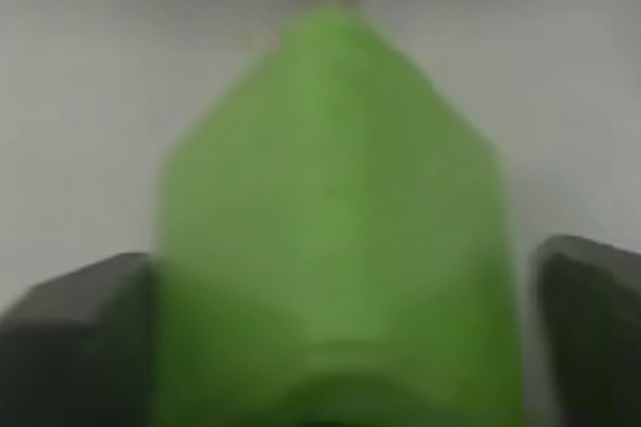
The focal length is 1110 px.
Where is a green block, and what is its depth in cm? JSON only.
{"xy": [338, 276], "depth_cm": 8.1}
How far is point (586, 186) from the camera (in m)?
0.107
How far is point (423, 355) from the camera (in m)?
0.081
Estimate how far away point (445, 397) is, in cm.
8.2
